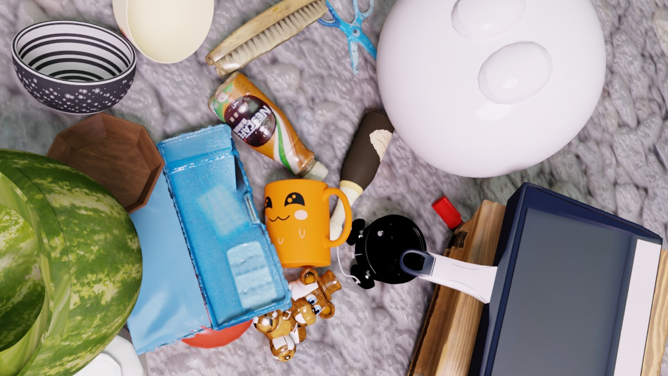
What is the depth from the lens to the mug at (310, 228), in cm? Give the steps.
Opposite edges: (264, 220), (352, 220)
Physical size across the line of sight ≈ 10.3 cm
Size in the image = 352 − 264 = 88 px
Focal length ≈ 560 px
Distance from the camera = focal length × physical size / size in the image = 560 × 10.3 / 88 = 65.5 cm
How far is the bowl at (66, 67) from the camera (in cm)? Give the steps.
Opposite edges: (12, 61), (136, 61)
Physical size across the line of sight ≈ 13.3 cm
Size in the image = 136 − 12 = 124 px
Distance from the camera = focal length × physical size / size in the image = 560 × 13.3 / 124 = 60.1 cm
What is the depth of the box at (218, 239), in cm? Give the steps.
Opposite edges: (161, 140), (219, 328)
Physical size across the line of sight ≈ 21.7 cm
Size in the image = √((219 − 161)² + (328 − 140)²) = 197 px
Distance from the camera = focal length × physical size / size in the image = 560 × 21.7 / 197 = 61.7 cm
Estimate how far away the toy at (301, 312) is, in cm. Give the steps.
Opposite edges: (335, 276), (269, 343)
Physical size across the line of sight ≈ 11.2 cm
Size in the image = √((335 − 269)² + (343 − 276)²) = 94 px
Distance from the camera = focal length × physical size / size in the image = 560 × 11.2 / 94 = 66.7 cm
